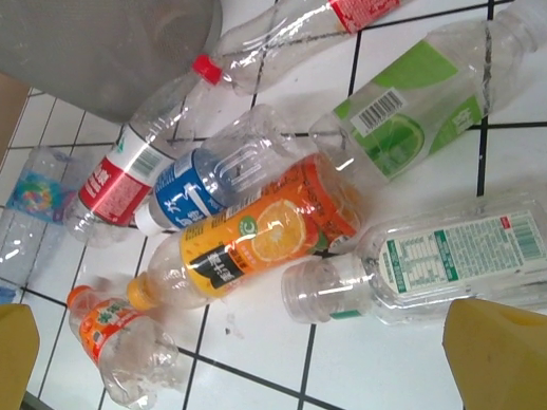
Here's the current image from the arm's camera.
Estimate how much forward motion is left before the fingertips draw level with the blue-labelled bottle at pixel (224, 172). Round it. Approximately 9 in.
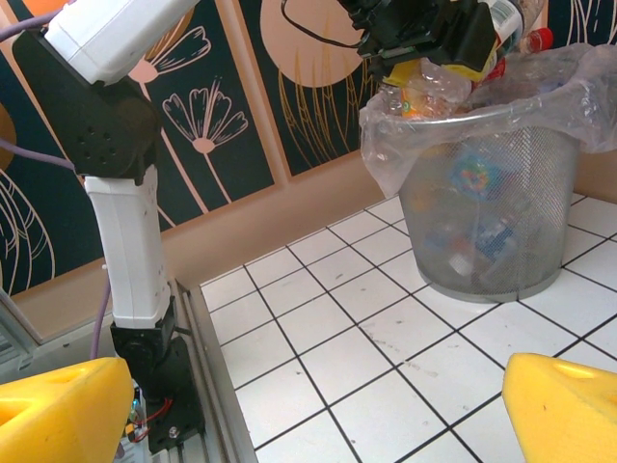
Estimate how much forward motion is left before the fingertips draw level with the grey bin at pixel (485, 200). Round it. Approximately 14 in.
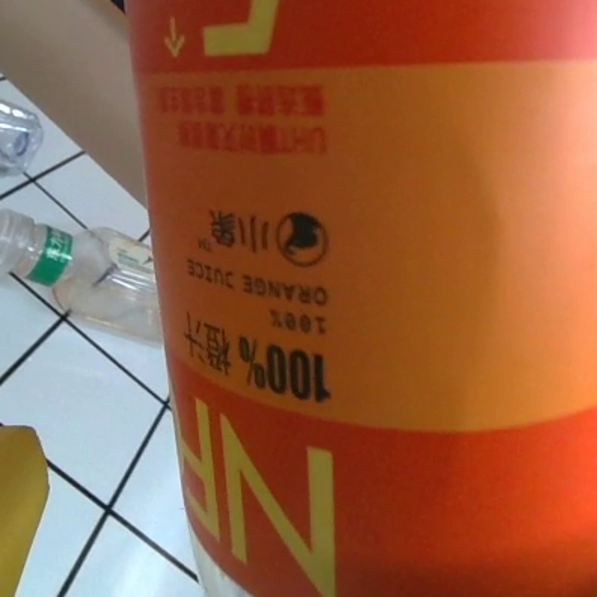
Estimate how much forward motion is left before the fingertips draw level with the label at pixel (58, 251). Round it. Approximately 12 in.
